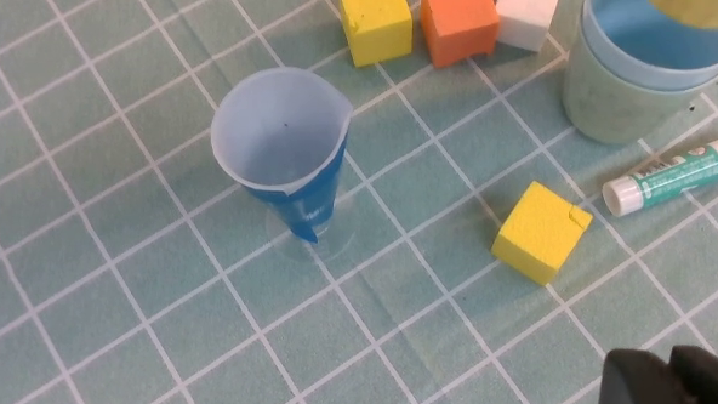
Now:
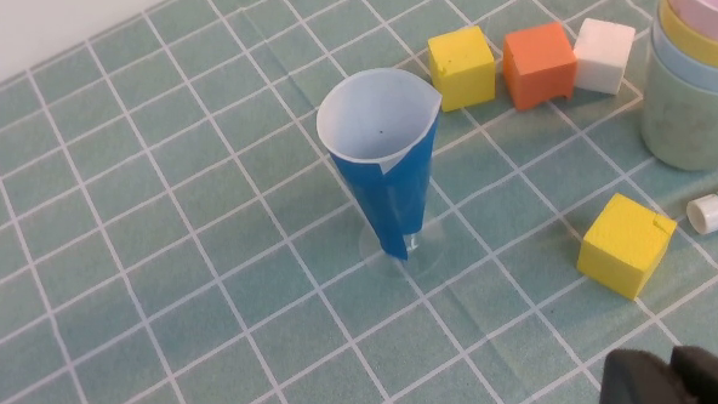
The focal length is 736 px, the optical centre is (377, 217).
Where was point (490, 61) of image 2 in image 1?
[407, 16]
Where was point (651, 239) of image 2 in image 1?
[566, 234]
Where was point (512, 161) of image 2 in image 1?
[428, 128]
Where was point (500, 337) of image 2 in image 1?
[412, 327]
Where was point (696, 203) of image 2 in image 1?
[612, 185]
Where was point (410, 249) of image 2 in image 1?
[320, 233]
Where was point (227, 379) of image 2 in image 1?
[127, 375]
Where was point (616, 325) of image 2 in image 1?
[527, 313]
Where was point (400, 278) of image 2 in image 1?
[310, 262]
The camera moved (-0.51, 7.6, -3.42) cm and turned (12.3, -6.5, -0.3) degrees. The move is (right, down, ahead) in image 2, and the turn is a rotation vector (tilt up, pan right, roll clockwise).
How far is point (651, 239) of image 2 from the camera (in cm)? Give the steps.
In image 1: (566, 234)
Lens distortion: small
With the camera's turn undone = (566, 234) rotated by (-12.3, 6.5, 0.3) degrees = (665, 401)
Parallax in y = 401 - 239 = 162 px
Pixels from centre = 401 - 217 = 184 px
Depth = (focal length · move down - pixels from centre · move ahead) / parallax = (736 · 7.6 - 184 · (-3.42)) / 162 = (5593.6 - (-629.28)) / 162 = 6222.88 / 162 = 38.4 cm
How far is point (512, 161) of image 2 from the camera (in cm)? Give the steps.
In image 1: (428, 128)
Lens distortion: small
With the camera's turn undone = (428, 128) rotated by (-12.3, 6.5, 0.3) degrees = (513, 287)
Parallax in y = 287 - 161 = 126 px
Pixels from centre = 287 - 217 = 70 px
Depth = (focal length · move down - pixels from centre · move ahead) / parallax = (736 · 7.6 - 70 · (-3.42)) / 126 = (5593.6 - (-239.4)) / 126 = 5833 / 126 = 46.3 cm
